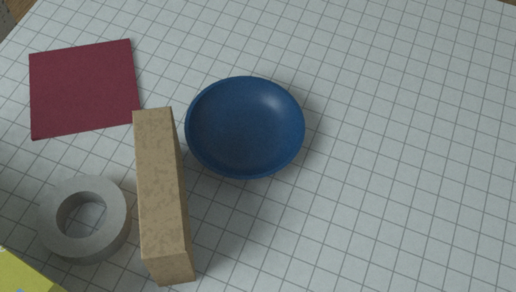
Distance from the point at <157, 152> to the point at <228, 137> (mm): 85
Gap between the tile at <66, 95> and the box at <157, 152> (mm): 33
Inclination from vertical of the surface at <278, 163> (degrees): 40
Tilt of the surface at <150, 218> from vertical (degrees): 90
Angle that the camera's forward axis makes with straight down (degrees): 29
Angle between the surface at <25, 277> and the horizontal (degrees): 0
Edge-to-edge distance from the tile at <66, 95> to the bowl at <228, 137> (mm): 38
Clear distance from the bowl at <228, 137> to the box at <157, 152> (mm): 5
